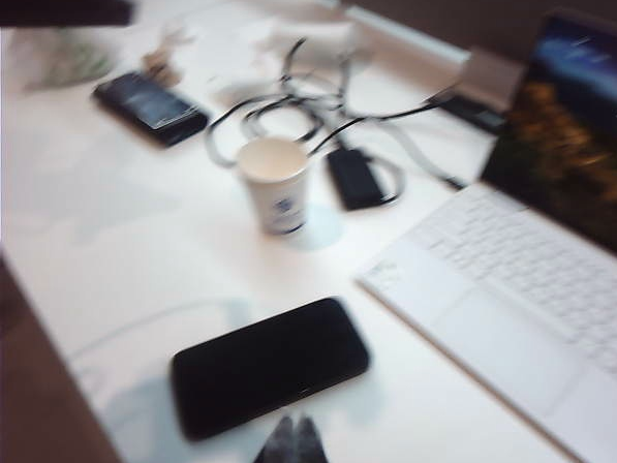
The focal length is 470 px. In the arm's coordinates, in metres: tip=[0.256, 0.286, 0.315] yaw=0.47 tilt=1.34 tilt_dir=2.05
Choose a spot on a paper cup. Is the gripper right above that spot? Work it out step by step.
Paper cup: at (274, 184)
Going straight down, the gripper lands: below the image
Error right in the image ~ -0.064 m
Error up in the image ~ 0.305 m
Image right, in the arm's axes = (cos(yaw), sin(yaw)) = (cos(0.47), sin(0.47)) = (0.892, 0.453)
Image up, in the arm's axes = (-sin(yaw), cos(yaw)) = (-0.453, 0.892)
Move = error right * image right + error up * image up = -0.064 * (0.892, 0.453) + 0.305 * (-0.453, 0.892) = (-0.195, 0.243) m
Target = tip + move = (0.256, 0.286) + (-0.195, 0.243) = (0.061, 0.529) m
Length of the move = sqrt((-0.195)**2 + 0.243**2) = 0.312 m
Lined up (within 0.02 m)? 0.312 >= 0.02, so no
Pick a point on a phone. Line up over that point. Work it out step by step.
Phone: at (270, 365)
Going straight down, the gripper lands: below the image
Error right in the image ~ -0.062 m
Error up in the image ~ 0.165 m
Image right, in the arm's axes = (cos(yaw), sin(yaw)) = (cos(0.47), sin(0.47)) = (0.892, 0.453)
Image up, in the arm's axes = (-sin(yaw), cos(yaw)) = (-0.453, 0.892)
Move = error right * image right + error up * image up = -0.062 * (0.892, 0.453) + 0.165 * (-0.453, 0.892) = (-0.130, 0.119) m
Target = tip + move = (0.256, 0.286) + (-0.130, 0.119) = (0.126, 0.405) m
Length of the move = sqrt((-0.130)**2 + 0.119**2) = 0.176 m
Lined up before moving (within 0.02 m)? 0.176 >= 0.02, so no
